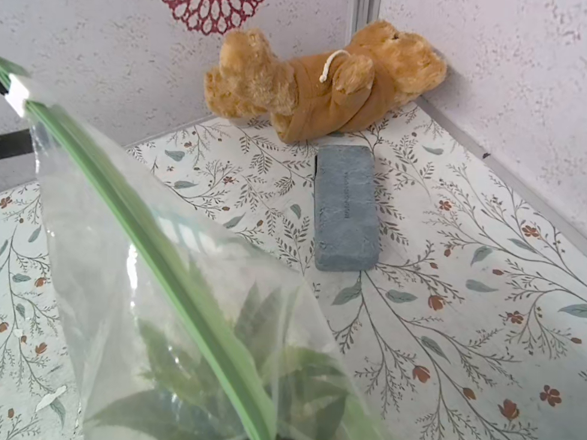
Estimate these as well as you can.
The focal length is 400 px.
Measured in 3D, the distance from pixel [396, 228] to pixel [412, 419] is 20 centimeters.
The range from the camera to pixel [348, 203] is 46 centimeters.
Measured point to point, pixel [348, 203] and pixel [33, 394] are 37 centimeters apart.
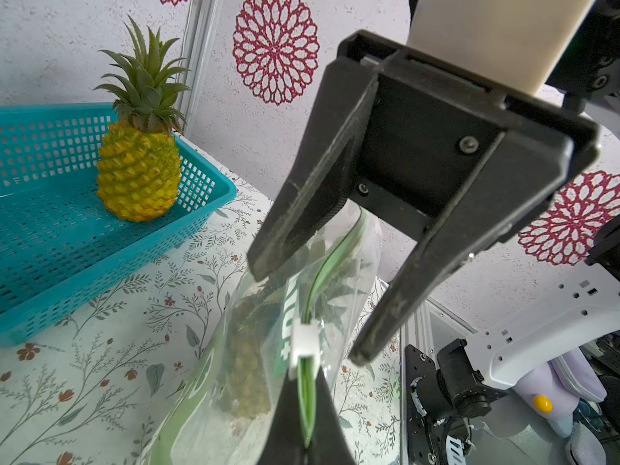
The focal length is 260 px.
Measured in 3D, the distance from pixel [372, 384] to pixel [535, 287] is 48 centimeters.
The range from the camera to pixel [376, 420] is 41 centimeters.
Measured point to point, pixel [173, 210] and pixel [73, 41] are 27 centimeters apart.
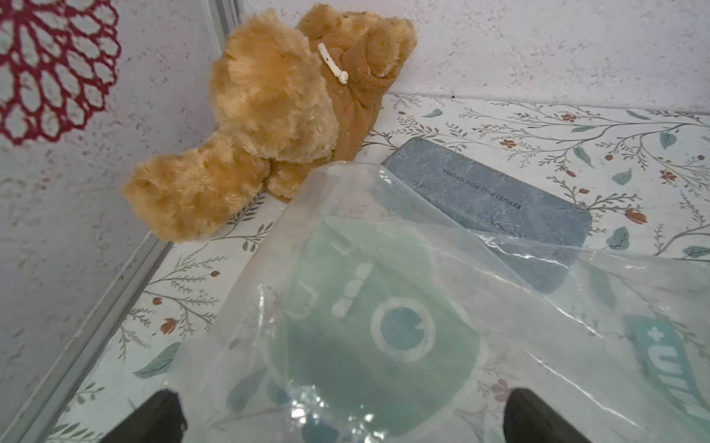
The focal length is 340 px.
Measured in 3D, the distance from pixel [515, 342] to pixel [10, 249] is 36 centimeters.
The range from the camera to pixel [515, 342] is 23 centimeters.
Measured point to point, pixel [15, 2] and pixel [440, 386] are 37 centimeters apart.
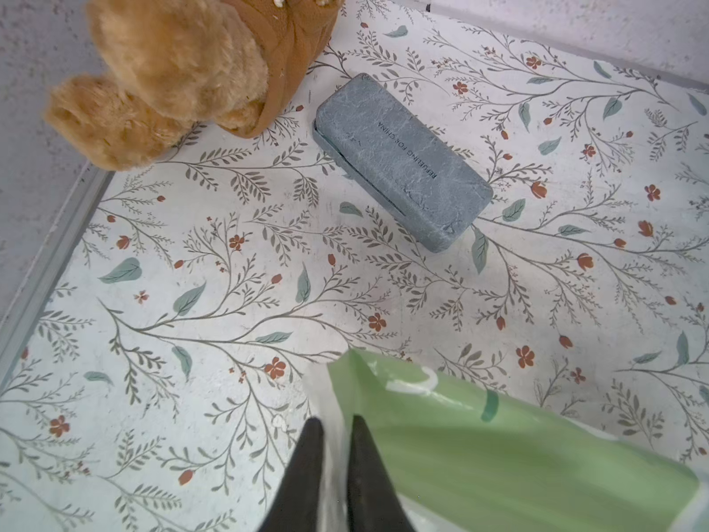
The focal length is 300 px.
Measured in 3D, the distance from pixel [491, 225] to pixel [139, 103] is 30 centimeters.
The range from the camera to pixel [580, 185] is 30 centimeters.
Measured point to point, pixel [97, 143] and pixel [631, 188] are 46 centimeters apart.
